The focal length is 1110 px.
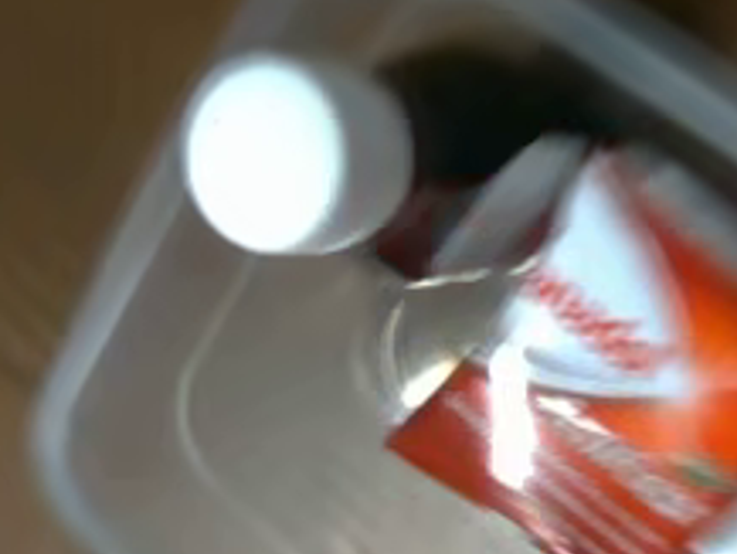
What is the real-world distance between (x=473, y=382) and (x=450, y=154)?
0.064m

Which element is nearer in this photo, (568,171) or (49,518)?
(568,171)

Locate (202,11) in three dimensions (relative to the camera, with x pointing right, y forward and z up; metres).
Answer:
(-0.045, 0.318, 0.074)

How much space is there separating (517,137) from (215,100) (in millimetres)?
105

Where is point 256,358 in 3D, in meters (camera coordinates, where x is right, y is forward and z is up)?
(-0.030, 0.320, -0.023)

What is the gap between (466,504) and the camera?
29.3 centimetres

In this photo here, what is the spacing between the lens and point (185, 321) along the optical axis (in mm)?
330

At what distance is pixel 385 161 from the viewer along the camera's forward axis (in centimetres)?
19.4

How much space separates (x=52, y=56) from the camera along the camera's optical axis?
34.3 cm

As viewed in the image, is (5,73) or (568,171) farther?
(5,73)

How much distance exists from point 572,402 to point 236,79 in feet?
0.341

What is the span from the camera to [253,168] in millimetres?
189

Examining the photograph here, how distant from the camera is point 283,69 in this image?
0.188 meters

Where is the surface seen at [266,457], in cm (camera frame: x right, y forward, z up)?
(-2.8, 32.0, -5.1)

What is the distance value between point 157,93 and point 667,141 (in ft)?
0.487

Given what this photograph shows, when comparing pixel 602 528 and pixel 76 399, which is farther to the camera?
pixel 76 399

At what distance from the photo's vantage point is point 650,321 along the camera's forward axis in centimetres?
23.1

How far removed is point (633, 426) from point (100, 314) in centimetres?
17.6

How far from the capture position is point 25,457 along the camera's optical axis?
36.1 cm

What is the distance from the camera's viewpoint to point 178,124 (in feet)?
1.066
